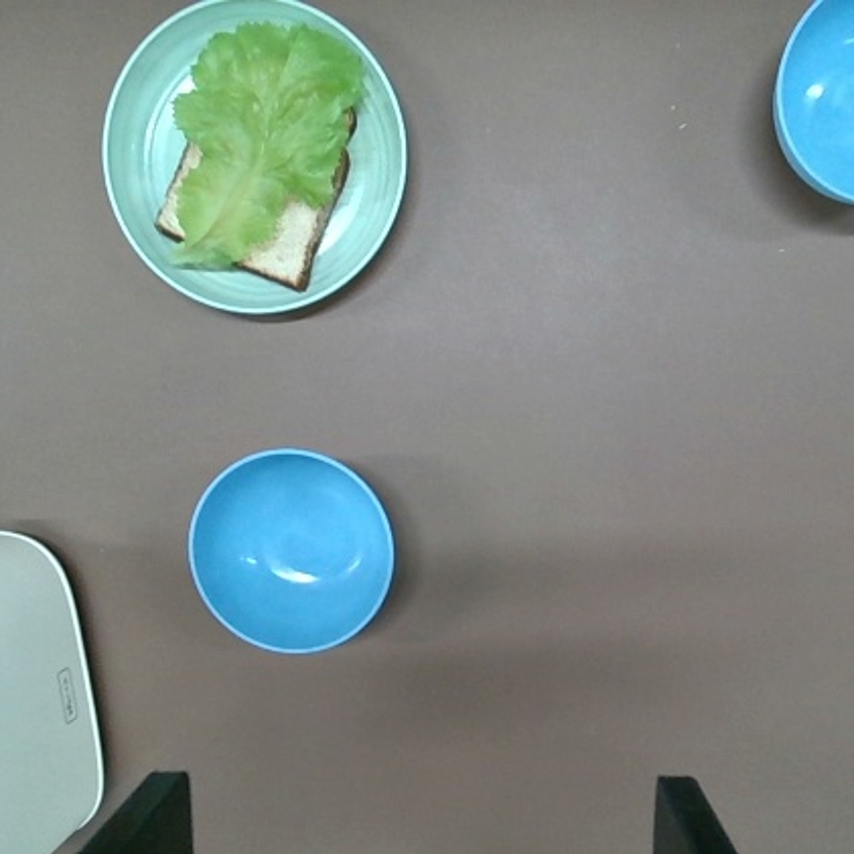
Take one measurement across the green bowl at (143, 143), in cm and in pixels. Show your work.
Actual span ≈ 20.1 cm
Edge pixels: (102, 157), (406, 157)
Span in the image = 406 - 102 = 304 px
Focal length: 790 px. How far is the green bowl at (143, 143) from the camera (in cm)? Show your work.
Depth = focal length × actual span / span in the image = 790 × 20.1 / 304 = 52.2 cm
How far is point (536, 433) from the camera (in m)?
0.546
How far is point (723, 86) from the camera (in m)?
0.510
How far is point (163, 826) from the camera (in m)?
0.137
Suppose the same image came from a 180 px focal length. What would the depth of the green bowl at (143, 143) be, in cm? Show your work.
Depth = focal length × actual span / span in the image = 180 × 20.1 / 304 = 11.9 cm
